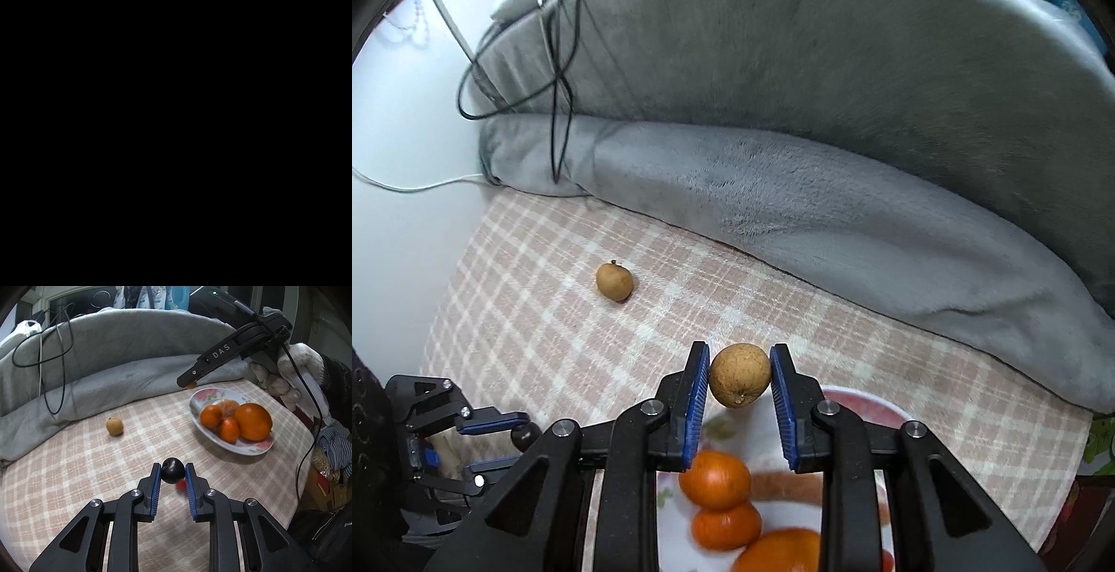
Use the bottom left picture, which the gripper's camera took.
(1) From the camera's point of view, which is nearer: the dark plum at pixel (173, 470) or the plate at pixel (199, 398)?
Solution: The dark plum.
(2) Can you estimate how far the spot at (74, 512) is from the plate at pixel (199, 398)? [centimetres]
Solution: 29cm.
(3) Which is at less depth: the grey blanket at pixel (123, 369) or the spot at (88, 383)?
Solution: The spot at (88, 383).
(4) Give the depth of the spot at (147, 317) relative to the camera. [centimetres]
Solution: 20cm.
